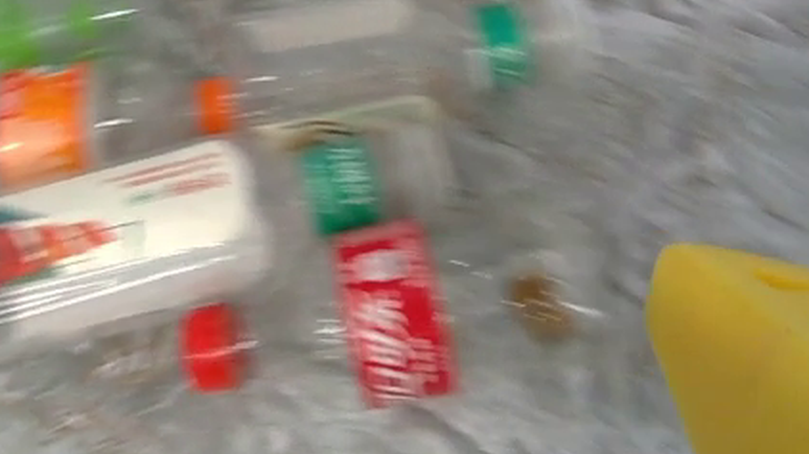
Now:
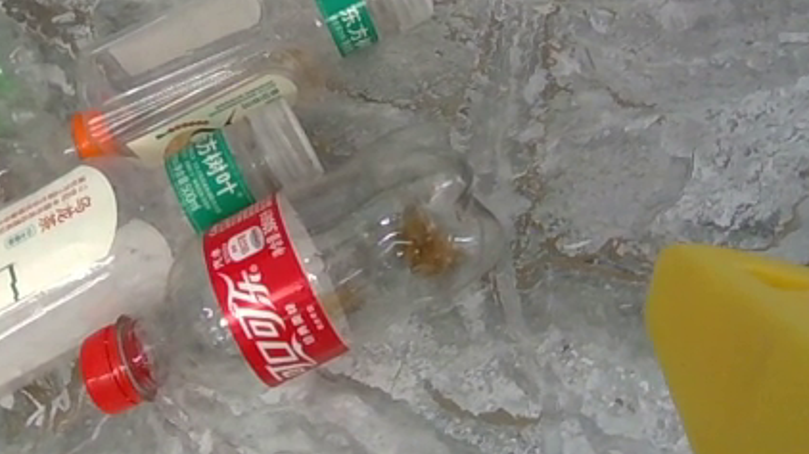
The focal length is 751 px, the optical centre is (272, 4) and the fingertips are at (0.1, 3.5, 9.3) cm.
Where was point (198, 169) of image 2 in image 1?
[326, 172]
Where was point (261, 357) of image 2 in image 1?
[372, 381]
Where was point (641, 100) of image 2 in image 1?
[789, 215]
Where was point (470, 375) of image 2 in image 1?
[565, 448]
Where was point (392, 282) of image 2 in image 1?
[493, 331]
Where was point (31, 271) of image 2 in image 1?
[150, 234]
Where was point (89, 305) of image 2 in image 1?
[202, 282]
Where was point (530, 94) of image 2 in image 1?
[668, 177]
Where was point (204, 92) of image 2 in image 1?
[345, 96]
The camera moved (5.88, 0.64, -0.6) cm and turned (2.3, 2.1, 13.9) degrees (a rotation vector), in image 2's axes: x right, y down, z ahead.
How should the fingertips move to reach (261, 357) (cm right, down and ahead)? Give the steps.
In image 1: (372, 381)
Lens distortion: small
Without the rotation = (372, 381) rotated by (-2.3, -2.1, -13.9) degrees = (438, 384)
Parallax in x = 438 - 261 = 177 px
Pixels from centre = 438 - 272 = 166 px
Depth = (focal length * move right - pixels from centre * move ahead) / parallax = (751 * 5.88 - 166 * (-0.6)) / 177 = (4415.88 - (-99.6)) / 177 = 4515.48 / 177 = 25.5 cm
Right of the camera = (x - centre x) * depth / focal length = (261 - 272) * 25.5 / 751 = -0.4 cm
Down from the camera = (y - centre y) * depth / focal length = (357 - 4) * 25.5 / 751 = 12.0 cm
Offset = (right, down, depth) - fingertips = (-0.4, 12.0, 25.5) - (0.1, 3.5, 9.3) = (-0.5, 8.5, 16.2) cm
Between the fingers? no
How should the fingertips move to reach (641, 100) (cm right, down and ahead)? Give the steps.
In image 1: (789, 215)
Lens distortion: small
Without the rotation = (789, 215) rotated by (-2.3, -2.1, -13.9) degrees = (792, 116)
Parallax in x = 792 - 641 = 151 px
Pixels from centre = 792 - 272 = 520 px
Depth = (focal length * move right - pixels from centre * move ahead) / parallax = (751 * 5.88 - 520 * (-0.6)) / 151 = (4415.88 - (-312)) / 151 = 4727.88 / 151 = 31.3 cm
Right of the camera = (x - centre x) * depth / focal length = (641 - 272) * 31.3 / 751 = 15.4 cm
Down from the camera = (y - centre y) * depth / focal length = (100 - 4) * 31.3 / 751 = 4.0 cm
Offset = (right, down, depth) - fingertips = (15.4, 4.0, 31.3) - (0.1, 3.5, 9.3) = (15.3, 0.5, 22.0) cm
Between the fingers? no
